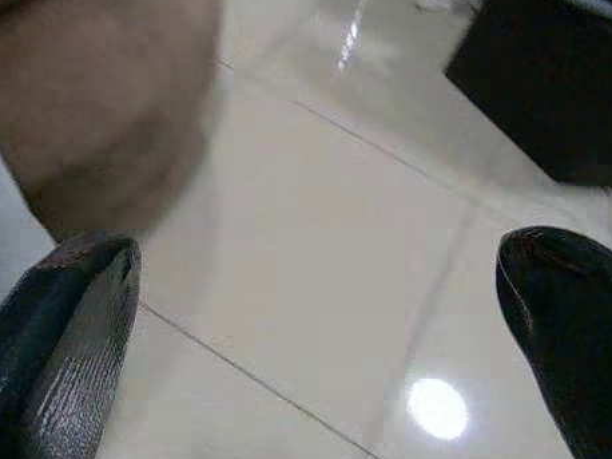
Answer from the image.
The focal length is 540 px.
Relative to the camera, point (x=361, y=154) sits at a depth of 113.0 centimetres.
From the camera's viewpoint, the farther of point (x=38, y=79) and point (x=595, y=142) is point (x=595, y=142).
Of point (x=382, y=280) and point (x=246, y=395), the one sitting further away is point (x=382, y=280).
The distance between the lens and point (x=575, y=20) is 102.5 centimetres.
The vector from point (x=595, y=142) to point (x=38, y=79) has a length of 101.5 centimetres.
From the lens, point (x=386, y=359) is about 91.8 centimetres away.
